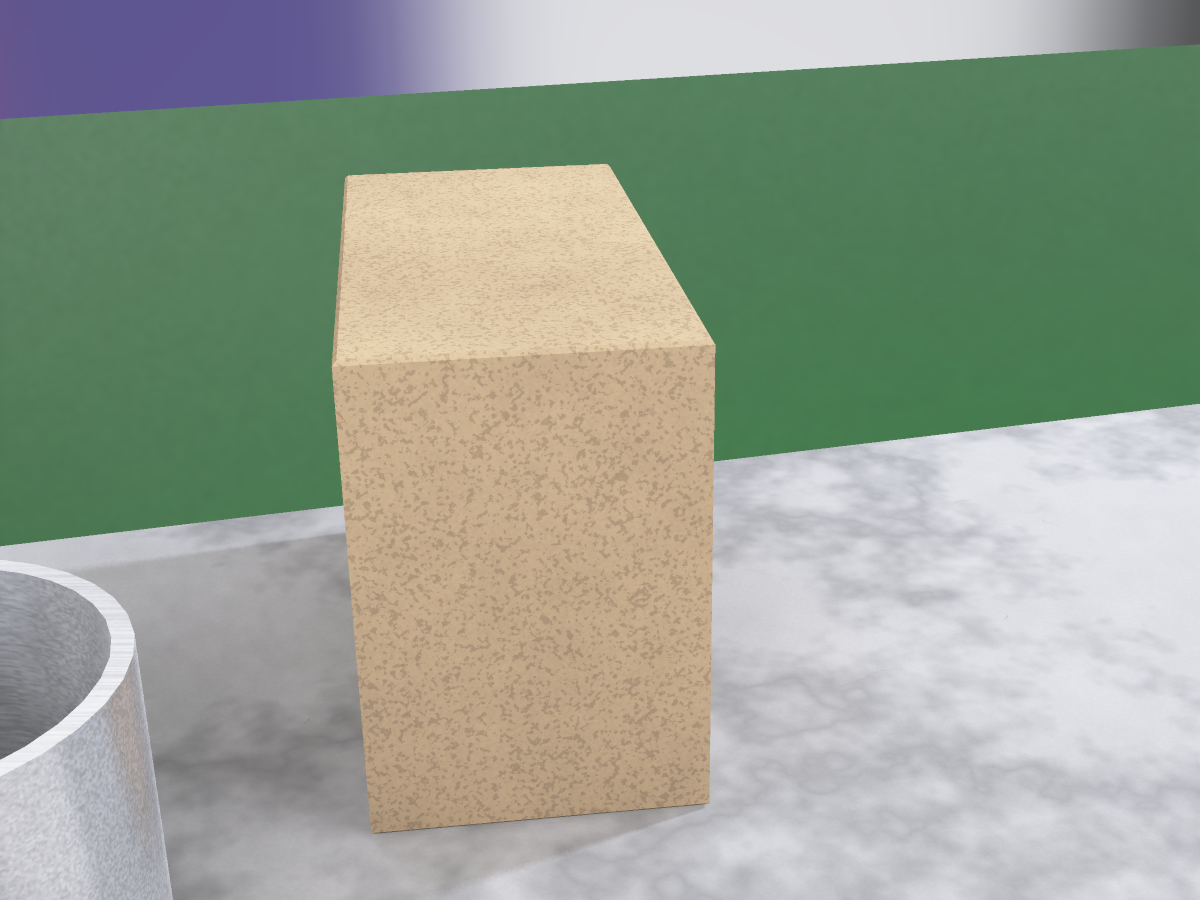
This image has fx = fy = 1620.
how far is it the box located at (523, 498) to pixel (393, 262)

Approx. 6.5 cm

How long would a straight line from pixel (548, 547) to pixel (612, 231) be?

Approx. 8.3 cm

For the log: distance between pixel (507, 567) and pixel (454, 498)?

Approx. 1.6 cm

